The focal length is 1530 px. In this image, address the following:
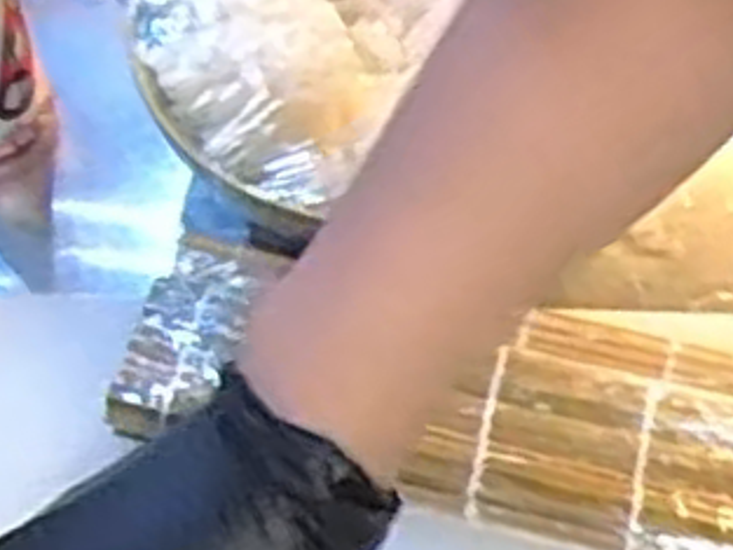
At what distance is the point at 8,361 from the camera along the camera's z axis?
1.661 ft

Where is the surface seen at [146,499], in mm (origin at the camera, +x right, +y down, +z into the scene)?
(-56, 57, 388)

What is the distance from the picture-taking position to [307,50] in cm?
49.3

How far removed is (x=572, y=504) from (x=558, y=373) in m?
0.043

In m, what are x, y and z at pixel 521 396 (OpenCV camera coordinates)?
(0.048, 0.038, 0.475)

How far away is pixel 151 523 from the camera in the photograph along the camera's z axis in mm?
385

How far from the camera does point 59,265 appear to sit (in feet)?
1.989

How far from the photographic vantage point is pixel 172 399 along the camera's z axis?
1.588ft

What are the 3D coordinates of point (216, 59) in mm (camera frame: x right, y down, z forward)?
(-49, -70, 497)

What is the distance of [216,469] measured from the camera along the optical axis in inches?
14.98

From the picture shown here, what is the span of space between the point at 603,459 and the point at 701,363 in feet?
0.161

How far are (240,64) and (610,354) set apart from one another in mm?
151

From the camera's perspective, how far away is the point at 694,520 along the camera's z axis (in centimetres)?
45.7

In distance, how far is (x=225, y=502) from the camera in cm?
37.8

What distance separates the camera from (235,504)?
0.376 metres
